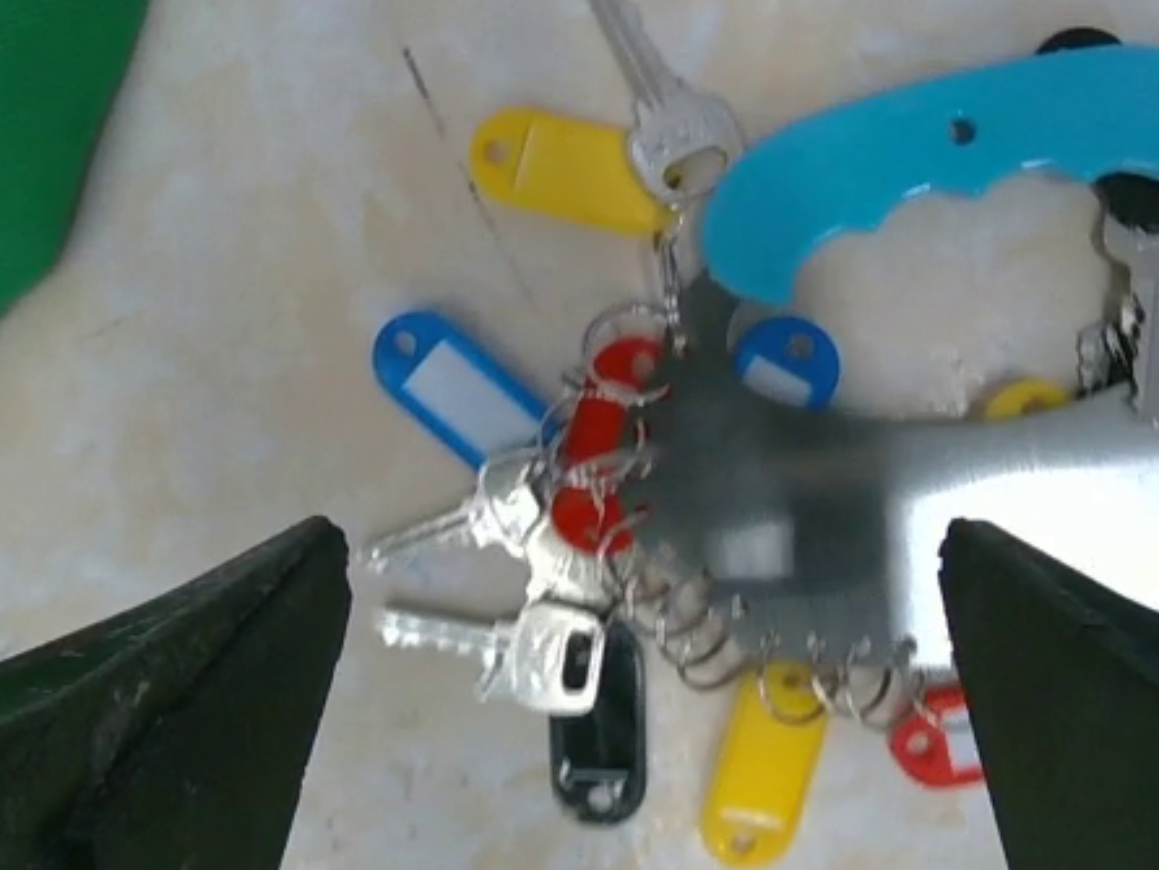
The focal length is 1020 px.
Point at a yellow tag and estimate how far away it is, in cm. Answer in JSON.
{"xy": [558, 168], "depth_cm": 22.6}
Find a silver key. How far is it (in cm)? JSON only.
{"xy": [681, 118], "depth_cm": 22.5}
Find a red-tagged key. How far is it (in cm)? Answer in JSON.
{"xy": [933, 754], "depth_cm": 22.6}
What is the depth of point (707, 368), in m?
0.220
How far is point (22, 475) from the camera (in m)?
0.240
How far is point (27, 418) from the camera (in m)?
0.240
